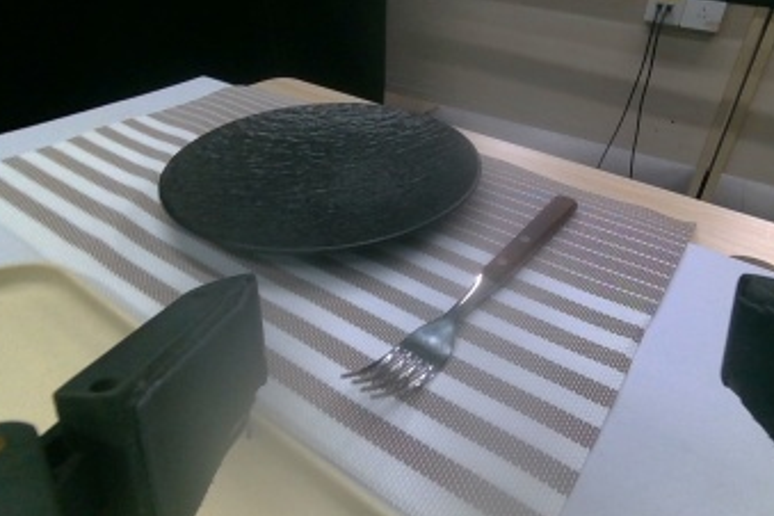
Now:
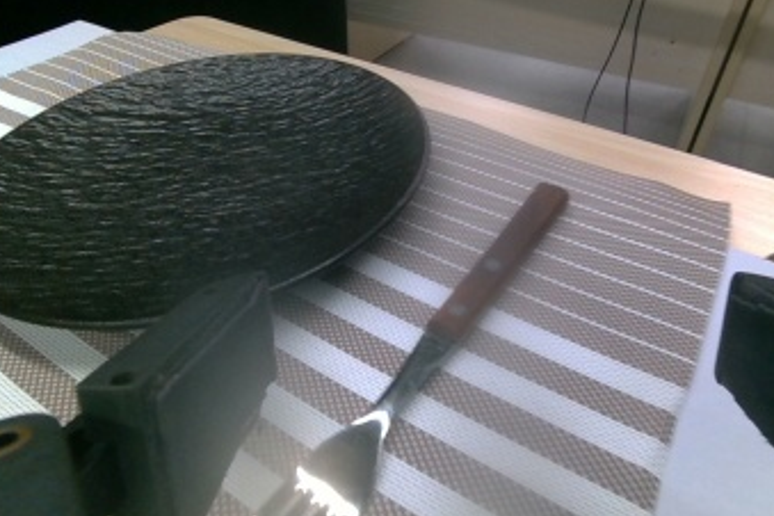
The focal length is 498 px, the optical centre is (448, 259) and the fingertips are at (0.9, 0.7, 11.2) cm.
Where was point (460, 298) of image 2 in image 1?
[504, 255]
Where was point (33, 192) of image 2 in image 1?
[205, 183]
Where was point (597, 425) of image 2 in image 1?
[592, 331]
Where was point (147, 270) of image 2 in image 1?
[293, 231]
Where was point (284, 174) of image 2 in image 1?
[375, 182]
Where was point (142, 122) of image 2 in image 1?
[272, 144]
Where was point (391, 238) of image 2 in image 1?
[452, 225]
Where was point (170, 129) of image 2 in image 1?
[291, 150]
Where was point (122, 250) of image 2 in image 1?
[272, 219]
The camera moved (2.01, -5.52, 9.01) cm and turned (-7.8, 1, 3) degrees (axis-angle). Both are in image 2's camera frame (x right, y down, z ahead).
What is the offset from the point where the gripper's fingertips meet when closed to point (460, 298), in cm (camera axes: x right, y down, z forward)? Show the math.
In image 1: (504, 255)
Lens distortion: small
Without the rotation = (504, 255) rotated by (7.8, -1, -3) degrees = (494, 184)
Parallax in y = 184 - 298 = -114 px
Pixels from centre = 184 - 259 = -75 px
Depth = (focal length · move down - pixels from centre · move ahead) / parallax = (498 · (-5.52) - (-75) · 9.01) / (-114) = (-2748.96 - (-675.75)) / (-114) = -2073.21 / (-114) = 18.2 cm
Right of the camera = (x - centre x) · depth / focal length = (460 - 448) · 18.2 / 498 = 0.4 cm
Down from the camera = (y - centre y) · depth / focal length = (298 - 259) · 18.2 / 498 = 1.4 cm
Offset = (right, down, depth) - fingertips = (0.4, 1.4, 18.2) - (0.9, 0.7, 11.2) = (-0.5, 0.7, 7.0) cm
Between the fingers? no
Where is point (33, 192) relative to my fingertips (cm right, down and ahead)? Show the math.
In image 1: (205, 183)
Lens distortion: small
Without the rotation = (205, 183) rotated by (7.8, -1, -3) degrees = (181, 124)
Parallax in x = 181 - 33 = 148 px
Pixels from centre = 181 - 448 = -267 px
Depth = (focal length · move right - pixels from centre · move ahead) / parallax = (498 · 2.01 - (-267) · 9.01) / 148 = (1000.98 - (-2405.67)) / 148 = 3406.65 / 148 = 23.0 cm
Right of the camera ≈ -19.4 cm
Down from the camera ≈ -3.1 cm
Offset = (right, down, depth) - fingertips = (-19.4, -3.1, 23.0) - (0.9, 0.7, 11.2) = (-20.3, -3.8, 11.8) cm
Between the fingers? no
